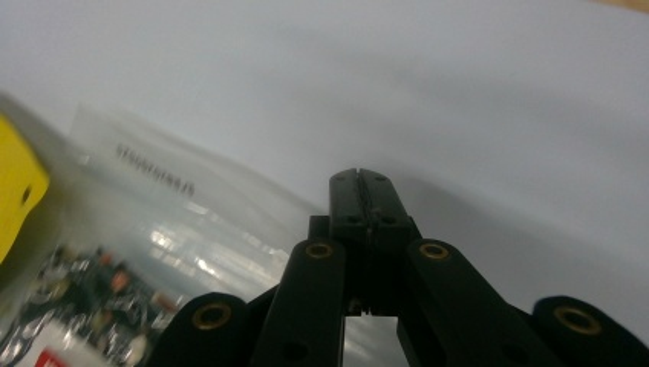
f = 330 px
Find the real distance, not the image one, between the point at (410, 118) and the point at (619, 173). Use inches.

3.0

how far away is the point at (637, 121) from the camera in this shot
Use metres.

0.125

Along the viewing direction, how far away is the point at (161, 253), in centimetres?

13.5

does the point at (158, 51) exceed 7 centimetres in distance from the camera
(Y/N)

Y.

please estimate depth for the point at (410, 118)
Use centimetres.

13.8

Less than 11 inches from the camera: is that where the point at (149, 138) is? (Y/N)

Y.

